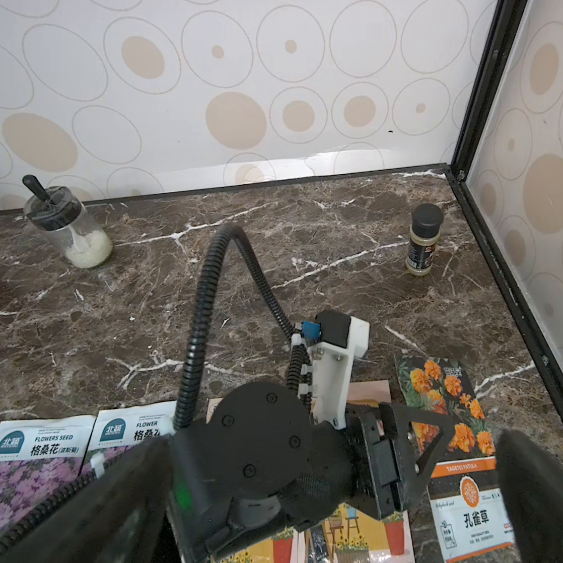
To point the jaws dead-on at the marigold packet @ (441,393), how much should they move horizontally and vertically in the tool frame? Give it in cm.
13.1 cm right; 23.4 cm down
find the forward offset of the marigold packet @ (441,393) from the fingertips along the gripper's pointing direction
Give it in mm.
240 mm
